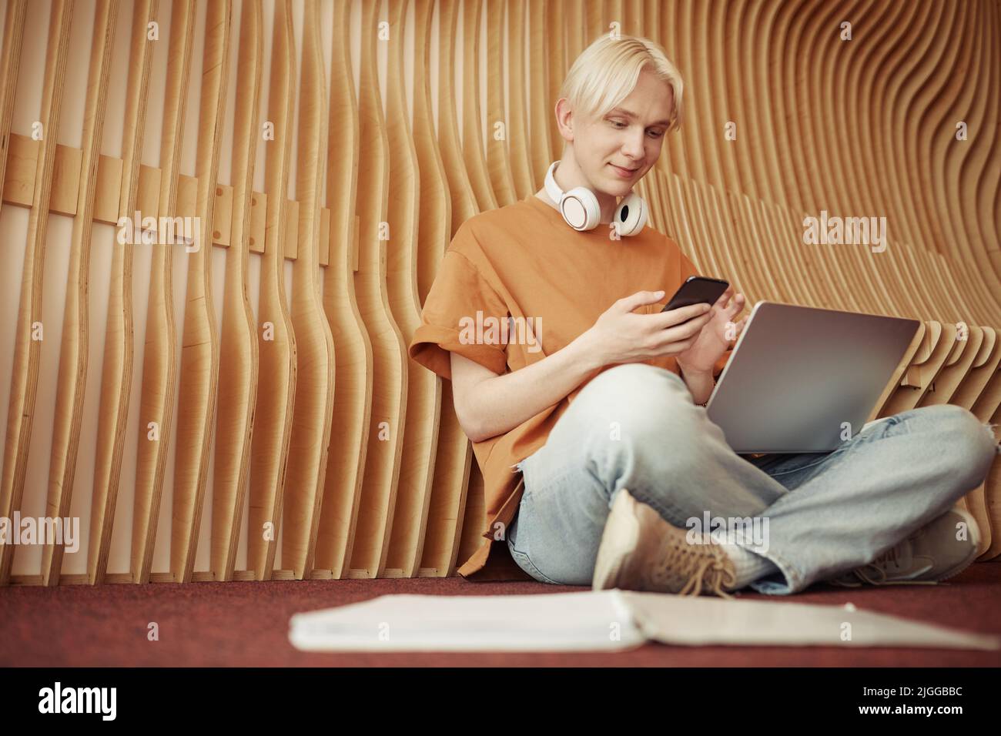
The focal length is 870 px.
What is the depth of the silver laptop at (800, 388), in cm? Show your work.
Edges: (709, 417), (919, 323)
Real span: about 36.5 cm
Span in the image = sqrt((919 - 709)^2 + (417 - 323)^2) = 230 px
Distance from the camera = focal length * real span / span in the image = 870 * 36.5 / 230 = 138.1 cm
